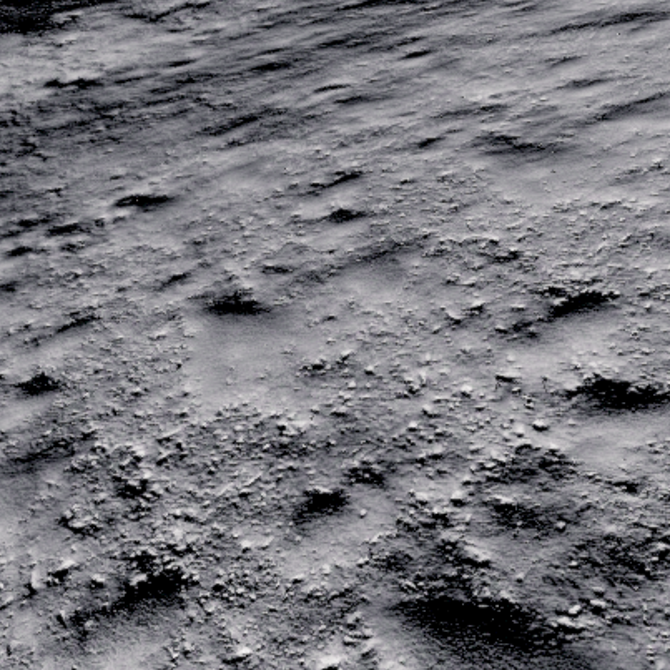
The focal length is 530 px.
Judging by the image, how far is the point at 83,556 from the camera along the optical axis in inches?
164

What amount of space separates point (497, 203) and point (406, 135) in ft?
8.72

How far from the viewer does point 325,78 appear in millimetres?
11314

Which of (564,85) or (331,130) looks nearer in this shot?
(564,85)

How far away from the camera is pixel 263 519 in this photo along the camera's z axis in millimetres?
3939

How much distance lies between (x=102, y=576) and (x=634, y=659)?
358 centimetres

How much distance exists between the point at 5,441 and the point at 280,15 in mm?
15259

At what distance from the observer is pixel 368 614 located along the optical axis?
322cm

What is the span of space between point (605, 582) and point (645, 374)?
5.42 ft

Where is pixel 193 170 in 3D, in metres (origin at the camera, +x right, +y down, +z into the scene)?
(-2.47, -2.87, 9.60)

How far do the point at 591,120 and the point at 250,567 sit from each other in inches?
264

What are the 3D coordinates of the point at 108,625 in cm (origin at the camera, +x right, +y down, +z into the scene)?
(-157, 204, 367)

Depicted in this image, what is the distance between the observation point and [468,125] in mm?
7826

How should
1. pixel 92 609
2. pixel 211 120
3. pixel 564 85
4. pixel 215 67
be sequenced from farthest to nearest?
pixel 215 67 > pixel 211 120 > pixel 564 85 > pixel 92 609

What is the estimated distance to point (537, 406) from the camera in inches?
156

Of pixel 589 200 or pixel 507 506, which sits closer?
pixel 507 506

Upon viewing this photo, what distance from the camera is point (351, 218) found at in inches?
268

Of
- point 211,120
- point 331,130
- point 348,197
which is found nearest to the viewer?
point 348,197

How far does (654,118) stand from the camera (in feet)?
21.3

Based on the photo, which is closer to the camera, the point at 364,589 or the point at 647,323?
the point at 364,589

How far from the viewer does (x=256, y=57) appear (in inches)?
545

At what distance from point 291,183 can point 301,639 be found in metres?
6.38

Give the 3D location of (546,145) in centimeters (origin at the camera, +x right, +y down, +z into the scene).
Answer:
(268, -238, 677)
